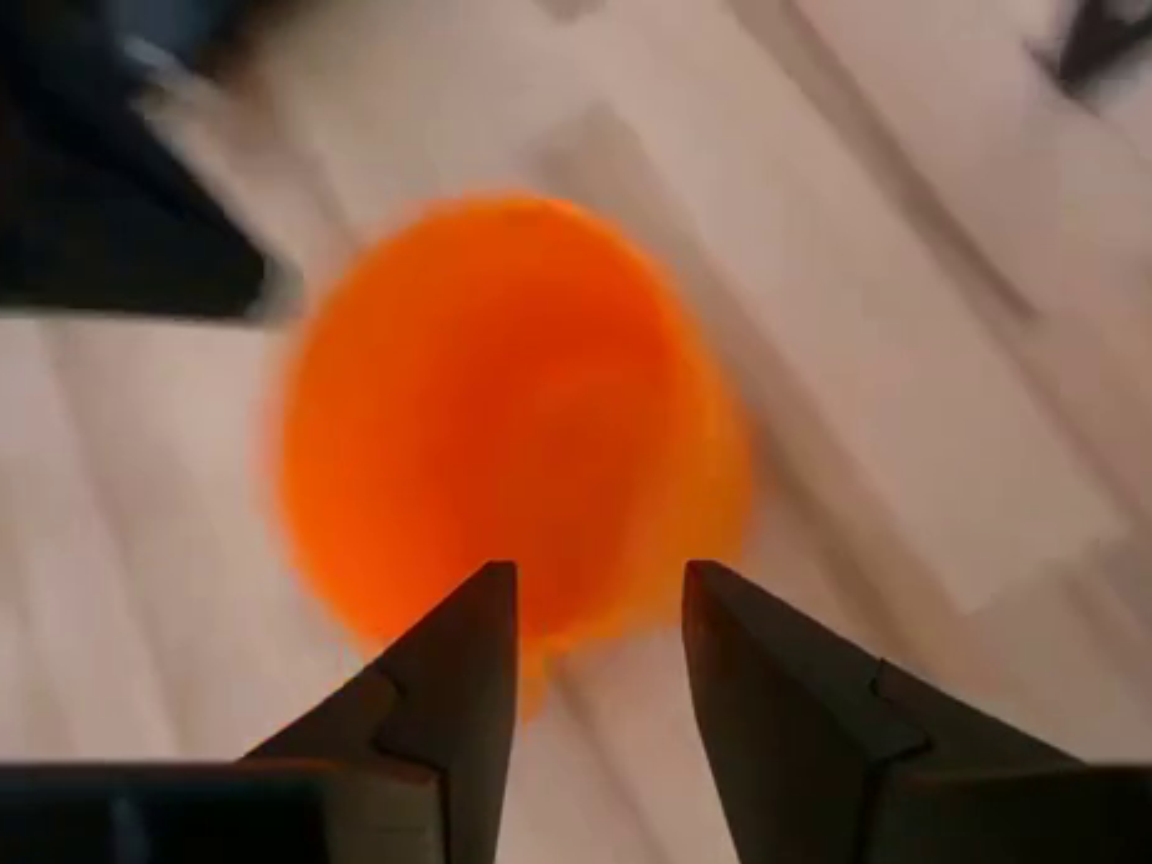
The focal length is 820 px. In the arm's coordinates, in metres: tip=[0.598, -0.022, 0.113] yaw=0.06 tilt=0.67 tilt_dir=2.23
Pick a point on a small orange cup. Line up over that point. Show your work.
Small orange cup: at (506, 422)
Spot straight below the gripper: (758, 597)
Offset right in the picture ~ -0.056 m
Offset up in the picture ~ 0.044 m
Picture right, in the arm's axes = (cos(yaw), sin(yaw)) = (cos(0.06), sin(0.06)) = (0.998, 0.060)
Picture up, in the arm's axes = (-sin(yaw), cos(yaw)) = (-0.060, 0.998)
Move = offset right * picture right + offset up * picture up = -0.056 * (0.998, 0.060) + 0.044 * (-0.060, 0.998) = (-0.059, 0.041) m
Target = tip + move = (0.598, -0.022) + (-0.059, 0.041) = (0.539, 0.019) m
Distance to move = sqrt((-0.059)**2 + 0.041**2) = 0.072 m
Lined up before the move (within 0.02 m)? 0.072 >= 0.02, so no
